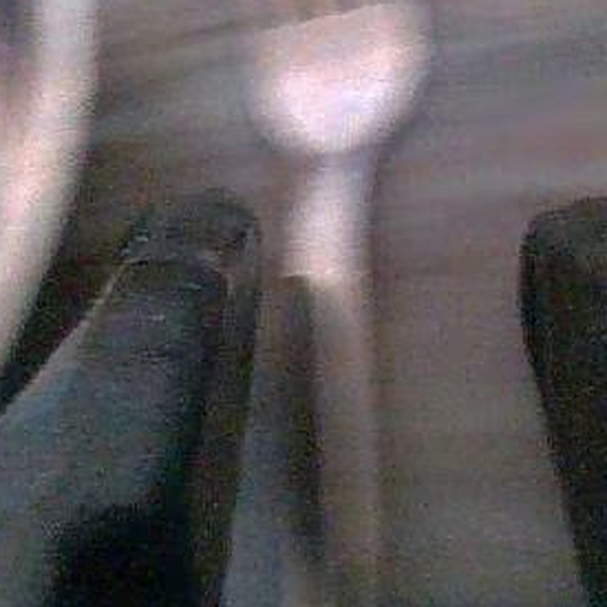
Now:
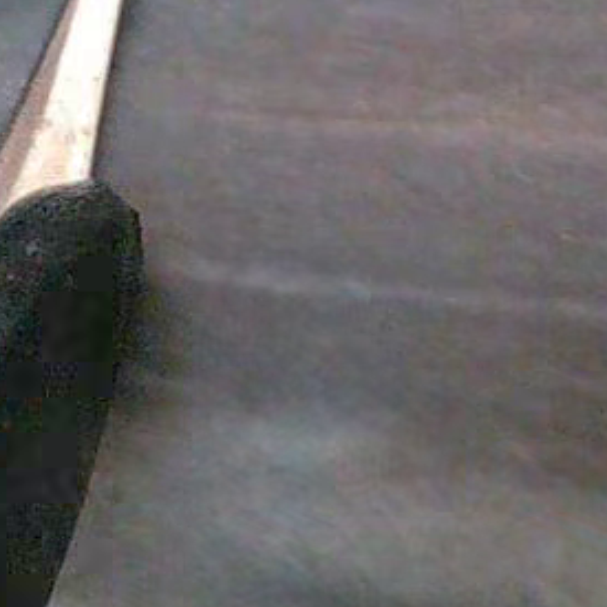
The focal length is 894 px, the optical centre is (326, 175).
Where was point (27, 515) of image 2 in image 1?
on the gripper
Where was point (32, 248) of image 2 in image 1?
on the gripper
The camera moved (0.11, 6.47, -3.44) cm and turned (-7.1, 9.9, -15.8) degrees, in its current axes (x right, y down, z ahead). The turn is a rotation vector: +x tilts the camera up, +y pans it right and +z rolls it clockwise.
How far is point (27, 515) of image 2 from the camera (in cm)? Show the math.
Same point in image 1: it moves with the camera, so can't triangulate
Depth: about 7.0 cm
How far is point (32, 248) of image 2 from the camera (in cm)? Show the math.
Same point in image 1: it moves with the camera, so can't triangulate
Depth: about 8.0 cm
